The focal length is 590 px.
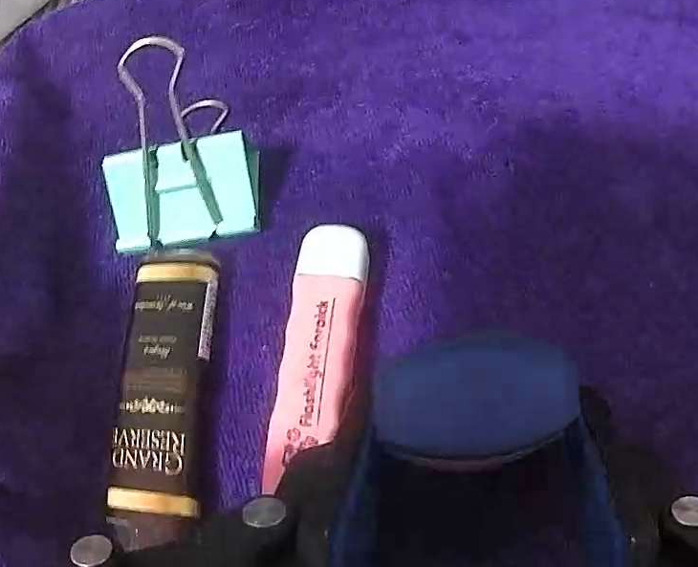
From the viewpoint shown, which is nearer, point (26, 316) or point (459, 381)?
point (459, 381)

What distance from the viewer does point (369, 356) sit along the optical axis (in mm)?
137

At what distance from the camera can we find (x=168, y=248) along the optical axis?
0.155 metres

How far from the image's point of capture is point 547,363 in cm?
9.5

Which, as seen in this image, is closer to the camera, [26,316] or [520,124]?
[26,316]

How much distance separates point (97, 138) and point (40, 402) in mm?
87

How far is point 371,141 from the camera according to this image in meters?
0.165

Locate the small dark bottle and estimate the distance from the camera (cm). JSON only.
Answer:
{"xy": [163, 381], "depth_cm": 13.1}

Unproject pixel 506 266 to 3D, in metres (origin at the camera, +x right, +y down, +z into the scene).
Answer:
(0.039, -0.004, 0.142)

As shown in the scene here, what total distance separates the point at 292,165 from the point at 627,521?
0.418ft

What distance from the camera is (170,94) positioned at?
17.3 cm

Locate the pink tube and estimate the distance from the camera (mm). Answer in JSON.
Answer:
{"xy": [315, 343], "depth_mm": 127}

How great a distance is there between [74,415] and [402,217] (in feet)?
0.324

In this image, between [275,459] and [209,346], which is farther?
[209,346]

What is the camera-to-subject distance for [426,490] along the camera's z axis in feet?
0.395

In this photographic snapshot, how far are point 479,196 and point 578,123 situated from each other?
4.2cm

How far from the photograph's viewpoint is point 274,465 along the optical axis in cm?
11.7

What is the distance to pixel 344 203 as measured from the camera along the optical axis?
0.514 feet

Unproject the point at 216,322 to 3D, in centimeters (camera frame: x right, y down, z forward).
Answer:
(-3.4, 1.0, 14.6)
